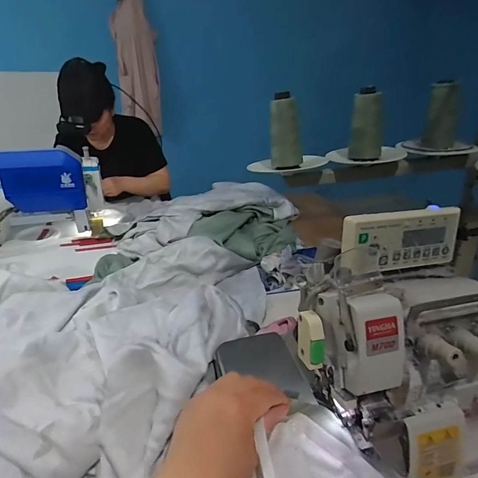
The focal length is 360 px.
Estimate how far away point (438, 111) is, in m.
0.531
